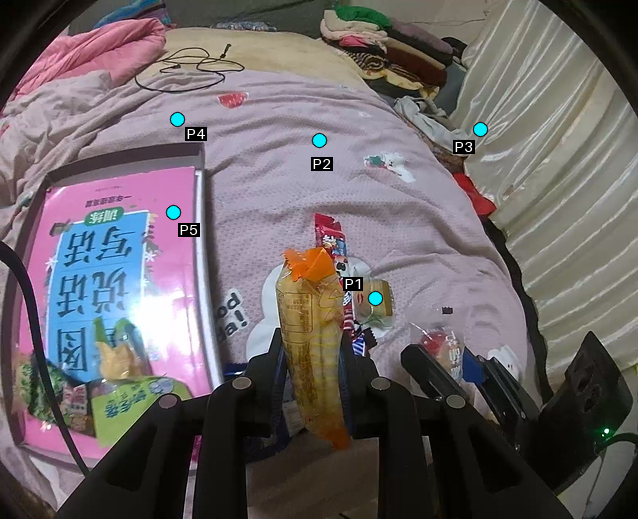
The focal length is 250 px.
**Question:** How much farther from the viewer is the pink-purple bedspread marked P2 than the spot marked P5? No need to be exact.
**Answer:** 128 mm.

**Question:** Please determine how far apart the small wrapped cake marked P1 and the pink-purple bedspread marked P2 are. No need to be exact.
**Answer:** 259 mm.

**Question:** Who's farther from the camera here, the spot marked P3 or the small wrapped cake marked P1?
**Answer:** The spot marked P3.

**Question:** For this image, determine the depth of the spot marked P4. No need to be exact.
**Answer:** 273 mm.

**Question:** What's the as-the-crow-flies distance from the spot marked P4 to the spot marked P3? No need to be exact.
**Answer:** 1697 mm.

